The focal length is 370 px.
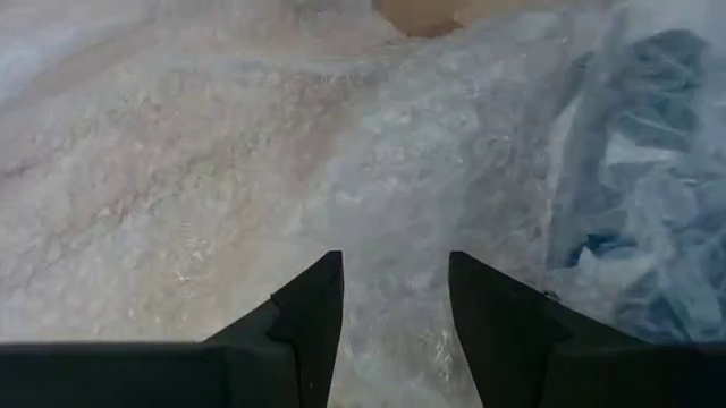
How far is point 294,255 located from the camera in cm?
14.9

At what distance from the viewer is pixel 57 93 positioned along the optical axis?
0.212 m

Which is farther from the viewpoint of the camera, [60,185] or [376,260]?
[60,185]

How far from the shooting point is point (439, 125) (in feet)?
0.588

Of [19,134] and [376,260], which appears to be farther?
[19,134]

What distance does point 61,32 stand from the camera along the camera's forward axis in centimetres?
24.3

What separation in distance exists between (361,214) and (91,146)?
0.148 m

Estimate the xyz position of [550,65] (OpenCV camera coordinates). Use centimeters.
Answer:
(9.5, -7.3, 18.7)

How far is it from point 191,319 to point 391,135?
0.387 feet

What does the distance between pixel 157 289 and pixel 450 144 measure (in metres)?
0.142

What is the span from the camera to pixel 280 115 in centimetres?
18.7

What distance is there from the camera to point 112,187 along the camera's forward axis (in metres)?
0.174

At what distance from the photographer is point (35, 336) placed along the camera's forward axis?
142mm

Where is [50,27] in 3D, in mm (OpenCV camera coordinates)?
(-214, -122, 247)

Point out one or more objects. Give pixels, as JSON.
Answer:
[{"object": "blue mug", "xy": [635, 215]}]

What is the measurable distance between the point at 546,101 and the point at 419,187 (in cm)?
7.8

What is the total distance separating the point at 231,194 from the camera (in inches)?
6.54

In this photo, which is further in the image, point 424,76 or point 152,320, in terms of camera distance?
point 424,76
